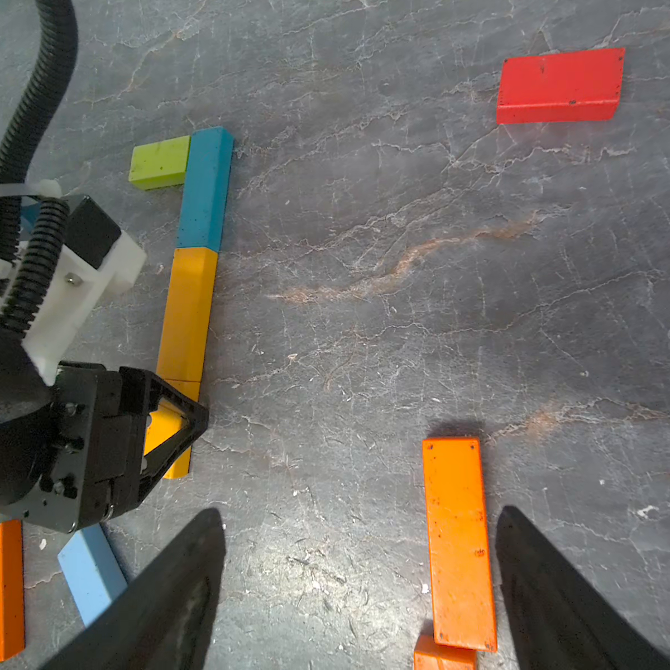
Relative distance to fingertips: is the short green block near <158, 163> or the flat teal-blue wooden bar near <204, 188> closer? The flat teal-blue wooden bar.
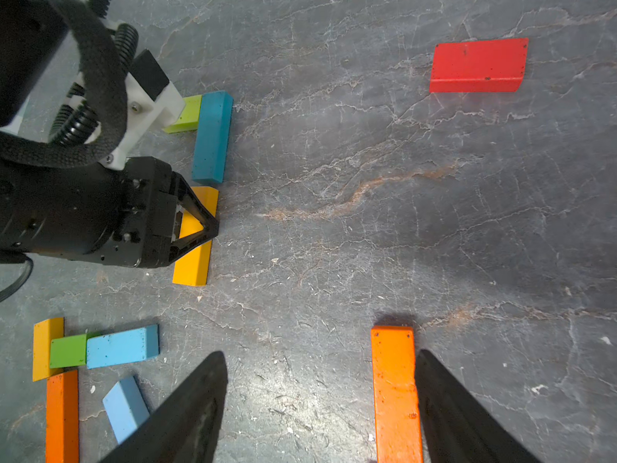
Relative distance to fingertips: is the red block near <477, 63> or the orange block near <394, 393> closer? The orange block.
